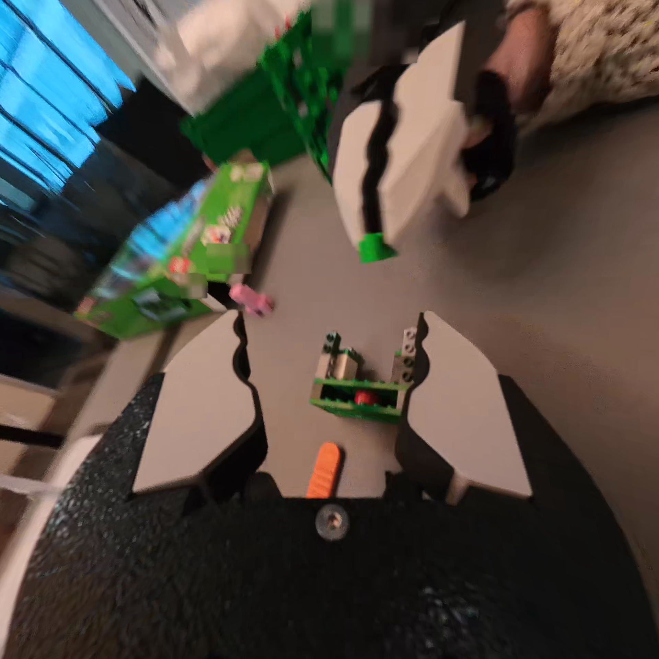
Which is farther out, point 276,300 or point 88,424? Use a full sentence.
Of point 276,300 and point 88,424, the more remote from the camera is point 88,424.
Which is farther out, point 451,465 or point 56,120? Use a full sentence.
Of point 451,465 and point 56,120, the more remote from the camera is point 56,120.
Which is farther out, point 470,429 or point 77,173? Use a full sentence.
Of point 470,429 and point 77,173, the more remote from the camera is point 77,173.
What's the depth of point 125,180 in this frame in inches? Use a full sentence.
From the lens, point 125,180 is about 123.1 in away.
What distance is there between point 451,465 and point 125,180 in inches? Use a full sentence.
Measured in 3D, the distance from point 451,465 to point 125,180 is 166.1 in.
